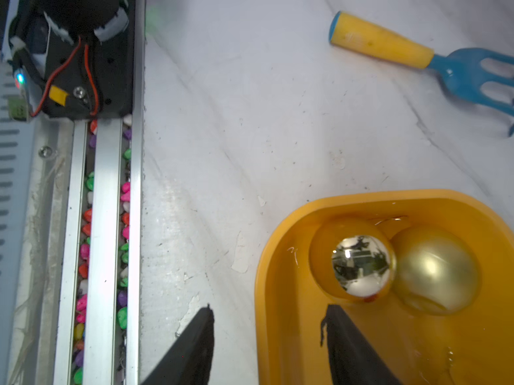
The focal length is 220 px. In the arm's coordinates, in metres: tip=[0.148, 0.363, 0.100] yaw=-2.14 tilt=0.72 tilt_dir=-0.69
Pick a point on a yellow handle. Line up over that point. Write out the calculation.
Yellow handle: at (353, 33)
Where the gripper would land: (264, 307)
Gap right in the image ≈ 0.088 m
Gap up in the image ≈ 0.222 m
Image right, in the arm's axes = (cos(yaw), sin(yaw)) = (cos(-2.14), sin(-2.14)) = (-0.539, -0.842)
Image up, in the arm's axes = (-sin(yaw), cos(yaw)) = (0.842, -0.539)
Move = gap right × image right + gap up × image up = 0.088 × (-0.539, -0.842) + 0.222 × (0.842, -0.539) = (0.139, -0.194) m
New position = tip + move = (0.148, 0.363) + (0.139, -0.194) = (0.287, 0.169) m
Distance to move = √(0.139² + (-0.194)²) = 0.239 m
Lined up before moving (within 0.02 m)? 0.239 ≥ 0.02, so no
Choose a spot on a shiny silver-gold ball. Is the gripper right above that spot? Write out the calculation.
Shiny silver-gold ball: at (437, 281)
Where the gripper would land: (264, 307)
Gap right in the image ≈ 0.113 m
Gap up in the image ≈ 0.011 m
Image right, in the arm's axes = (cos(yaw), sin(yaw)) = (cos(-2.14), sin(-2.14)) = (-0.539, -0.842)
Image up, in the arm's axes = (-sin(yaw), cos(yaw)) = (0.842, -0.539)
Move = gap right × image right + gap up × image up = 0.113 × (-0.539, -0.842) + 0.011 × (0.842, -0.539) = (-0.052, -0.101) m
New position = tip + move = (0.148, 0.363) + (-0.052, -0.101) = (0.096, 0.262) m
Distance to move = √((-0.052)² + (-0.101)²) = 0.114 m
Lined up (within 0.02 m)? 0.114 ≥ 0.02, so no
